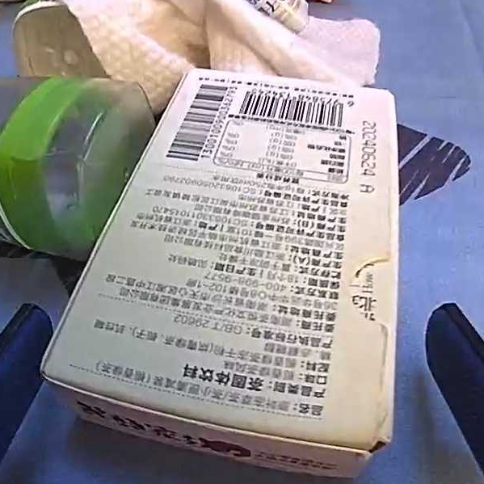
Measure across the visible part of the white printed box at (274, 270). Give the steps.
True span ≈ 7.2 cm
Opposite edges: (95, 244), (396, 288)
Span in pixels = √((396 - 95)² + (288 - 244)²) = 304 px
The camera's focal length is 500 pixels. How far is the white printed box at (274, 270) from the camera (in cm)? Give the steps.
Distance = focal length × true span / span in pixels = 500 × 7.2 / 304 = 11.8 cm
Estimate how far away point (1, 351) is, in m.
0.087
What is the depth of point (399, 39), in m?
0.246
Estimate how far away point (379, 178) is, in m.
0.131
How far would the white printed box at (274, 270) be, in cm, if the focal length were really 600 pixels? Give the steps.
Distance = focal length × true span / span in pixels = 600 × 7.2 / 304 = 14.2 cm
